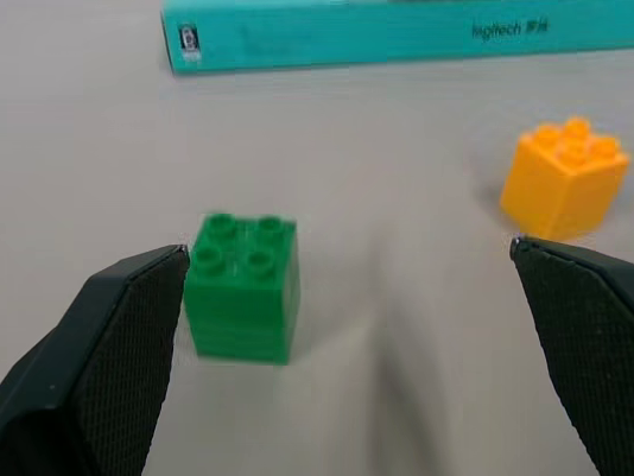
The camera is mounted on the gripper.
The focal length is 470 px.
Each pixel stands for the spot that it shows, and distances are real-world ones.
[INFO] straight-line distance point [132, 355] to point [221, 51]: 11.5 inches.
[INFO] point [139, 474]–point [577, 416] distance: 2.8 inches.
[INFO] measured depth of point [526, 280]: 3.8 inches.
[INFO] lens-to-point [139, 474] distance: 2.8 inches.
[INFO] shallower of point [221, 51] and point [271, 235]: Point [271, 235].
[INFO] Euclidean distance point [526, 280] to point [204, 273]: 3.3 inches.
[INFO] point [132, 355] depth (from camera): 2.8 inches.
